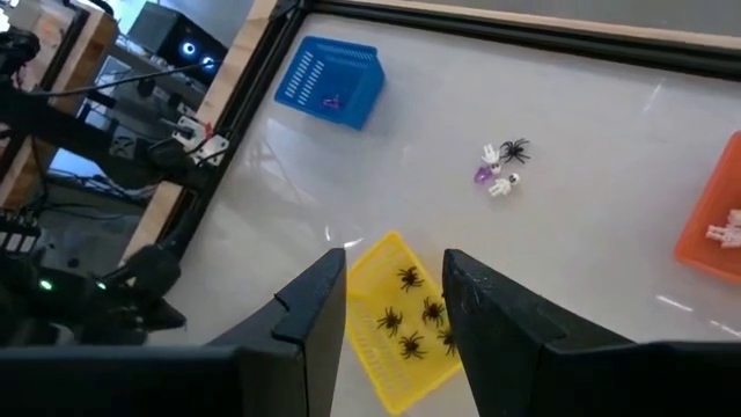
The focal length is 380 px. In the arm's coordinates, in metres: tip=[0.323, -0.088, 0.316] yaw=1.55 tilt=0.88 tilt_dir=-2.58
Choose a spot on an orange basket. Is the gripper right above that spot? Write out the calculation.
Orange basket: pixel (698, 253)
Spot straight below the gripper: (562, 317)
Offset right in the picture ~ 0.112 m
Offset up in the picture ~ 0.048 m
Picture right, in the arm's axes = (cos(yaw), sin(yaw)) = (cos(1.55), sin(1.55)) = (0.021, 1.000)
Picture up, in the arm's axes = (-sin(yaw), cos(yaw)) = (-1.000, 0.021)
Move = offset right * picture right + offset up * picture up = 0.112 * (0.021, 1.000) + 0.048 * (-1.000, 0.021) = (-0.046, 0.113) m
New position = tip + move = (0.323, -0.088) + (-0.046, 0.113) = (0.277, 0.025) m
Distance to move = sqrt((-0.046)**2 + 0.113**2) = 0.122 m
Lined up (within 0.02 m)? 0.122 >= 0.02, so no
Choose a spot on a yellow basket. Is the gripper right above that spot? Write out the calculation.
Yellow basket: pixel (405, 378)
Spot straight below the gripper: (562, 317)
Offset right in the picture ~ -0.164 m
Offset up in the picture ~ -0.060 m
Picture right, in the arm's axes = (cos(yaw), sin(yaw)) = (cos(1.55), sin(1.55)) = (0.021, 1.000)
Picture up, in the arm's axes = (-sin(yaw), cos(yaw)) = (-1.000, 0.021)
Move = offset right * picture right + offset up * picture up = -0.164 * (0.021, 1.000) + (-0.060) * (-1.000, 0.021) = (0.057, -0.165) m
New position = tip + move = (0.323, -0.088) + (0.057, -0.165) = (0.380, -0.253) m
Distance to move = sqrt(0.057**2 + (-0.165)**2) = 0.175 m
Lined up (within 0.02 m)? 0.175 >= 0.02, so no
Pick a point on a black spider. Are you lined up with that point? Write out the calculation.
Black spider: pixel (513, 148)
Spot straight below the gripper: (562, 317)
Offset right in the picture ~ -0.021 m
Offset up in the picture ~ 0.181 m
Picture right, in the arm's axes = (cos(yaw), sin(yaw)) = (cos(1.55), sin(1.55)) = (0.021, 1.000)
Picture up, in the arm's axes = (-sin(yaw), cos(yaw)) = (-1.000, 0.021)
Move = offset right * picture right + offset up * picture up = -0.021 * (0.021, 1.000) + 0.181 * (-1.000, 0.021) = (-0.181, -0.017) m
New position = tip + move = (0.323, -0.088) + (-0.181, -0.017) = (0.142, -0.105) m
Distance to move = sqrt((-0.181)**2 + (-0.017)**2) = 0.182 m
Lined up (within 0.02 m)? 0.182 >= 0.02, so no
